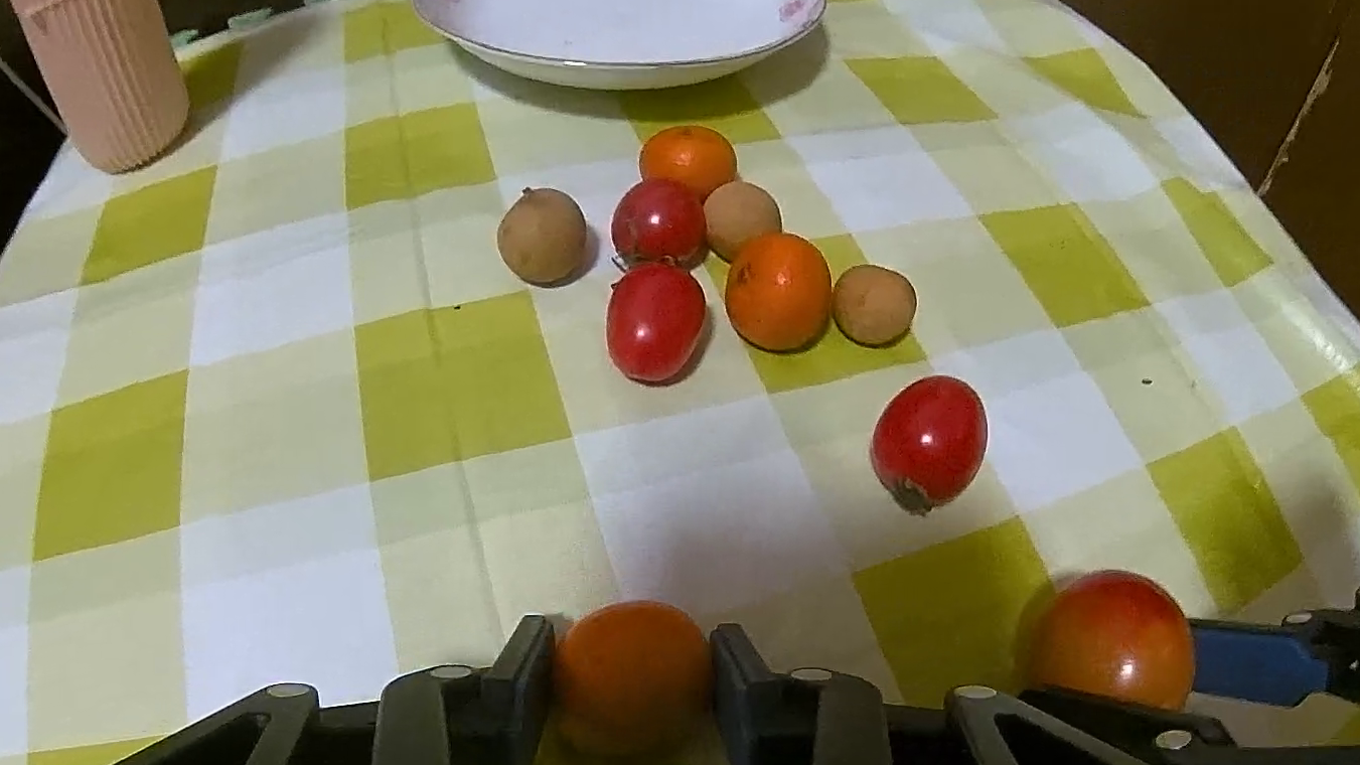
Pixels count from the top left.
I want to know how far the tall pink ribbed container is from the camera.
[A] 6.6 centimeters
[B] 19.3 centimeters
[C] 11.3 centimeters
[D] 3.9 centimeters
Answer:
[B]
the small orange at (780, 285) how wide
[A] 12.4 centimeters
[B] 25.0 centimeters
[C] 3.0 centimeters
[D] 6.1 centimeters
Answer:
[C]
